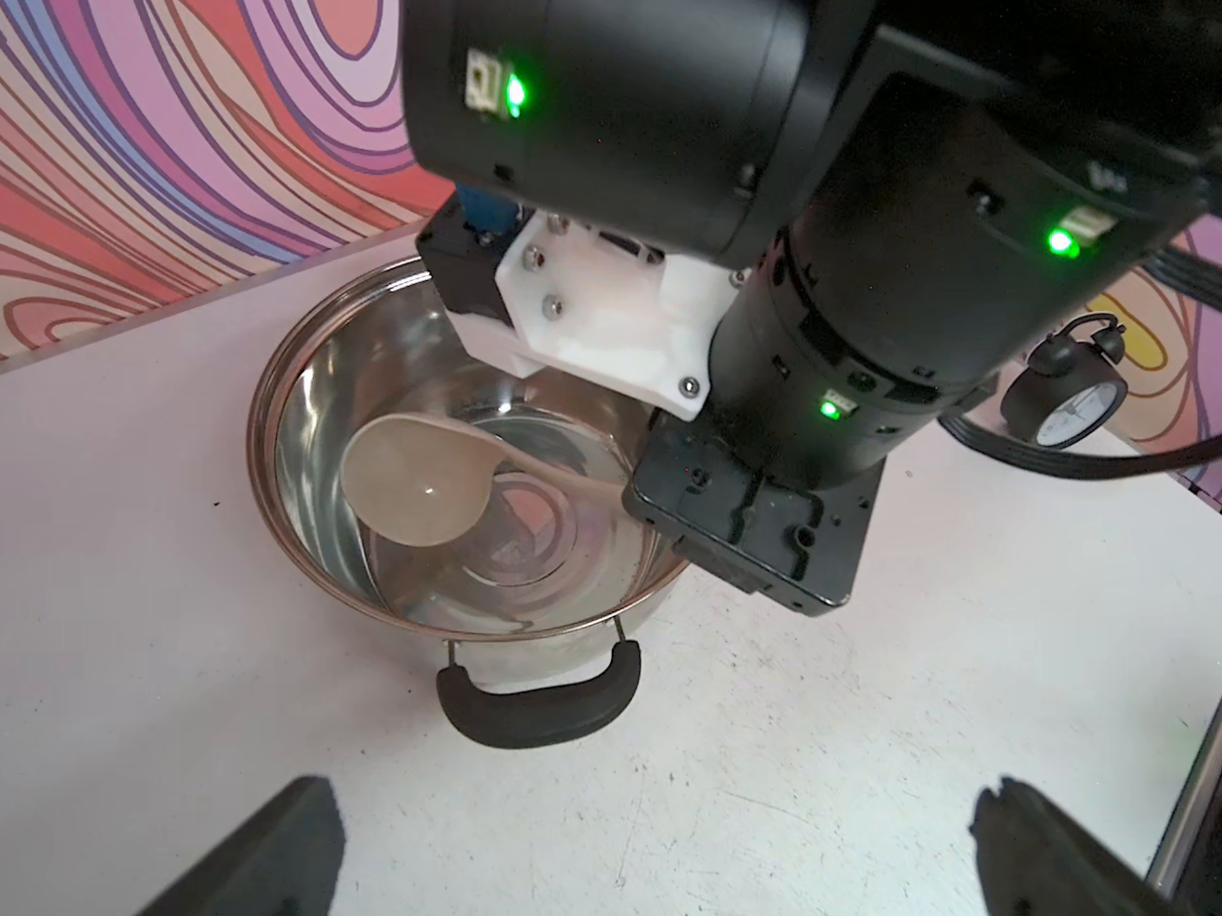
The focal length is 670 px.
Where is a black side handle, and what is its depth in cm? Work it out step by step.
Location: (540, 715)
Edges: (440, 704), (640, 674)
Apparent size = √((640 − 440)² + (704 − 674)²) = 202 px
True size ≈ 8.2 cm
Distance = focal length × true size ÷ apparent size = 670 × 8.2 ÷ 202 = 27.2 cm
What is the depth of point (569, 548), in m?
0.451
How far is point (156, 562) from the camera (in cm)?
40.2
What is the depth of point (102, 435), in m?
0.447
